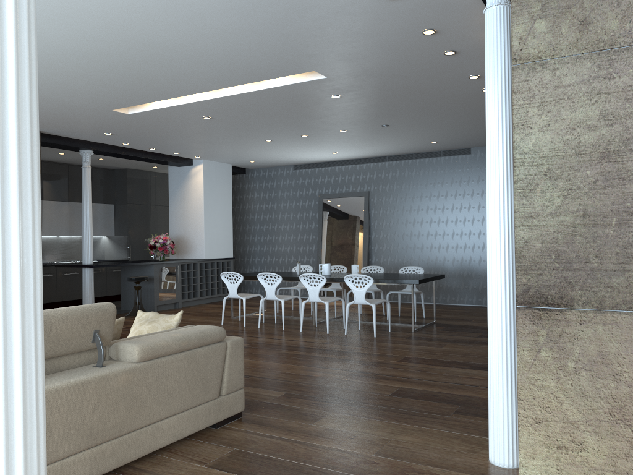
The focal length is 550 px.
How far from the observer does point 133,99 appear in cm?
653

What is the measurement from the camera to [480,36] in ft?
15.3

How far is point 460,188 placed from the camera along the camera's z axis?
34.4ft

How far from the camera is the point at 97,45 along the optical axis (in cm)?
472

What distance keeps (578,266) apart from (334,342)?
194 inches

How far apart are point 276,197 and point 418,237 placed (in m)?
3.53

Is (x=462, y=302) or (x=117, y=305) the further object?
(x=117, y=305)

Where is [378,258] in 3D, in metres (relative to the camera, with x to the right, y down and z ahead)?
(1.29, 0.44, 11.35)

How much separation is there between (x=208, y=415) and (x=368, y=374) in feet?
6.51

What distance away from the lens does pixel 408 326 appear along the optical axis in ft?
26.3

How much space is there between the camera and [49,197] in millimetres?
11225

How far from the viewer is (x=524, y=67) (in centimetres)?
226

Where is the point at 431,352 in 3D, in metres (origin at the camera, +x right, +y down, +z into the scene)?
(1.31, 1.30, 6.21)

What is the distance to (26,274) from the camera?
60 centimetres

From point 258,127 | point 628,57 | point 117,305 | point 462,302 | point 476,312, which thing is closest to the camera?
point 628,57

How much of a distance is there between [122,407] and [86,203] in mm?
7106

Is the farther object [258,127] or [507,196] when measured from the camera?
[258,127]

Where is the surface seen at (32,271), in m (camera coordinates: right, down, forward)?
(-0.31, 0.04, 0.60)

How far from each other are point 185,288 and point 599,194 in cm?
966

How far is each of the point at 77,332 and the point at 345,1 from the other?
2.84 m

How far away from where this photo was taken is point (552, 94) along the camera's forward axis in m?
2.21

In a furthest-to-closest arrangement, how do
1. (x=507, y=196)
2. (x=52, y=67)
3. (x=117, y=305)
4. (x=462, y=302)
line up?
(x=117, y=305)
(x=462, y=302)
(x=52, y=67)
(x=507, y=196)

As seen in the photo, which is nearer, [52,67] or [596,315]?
[596,315]
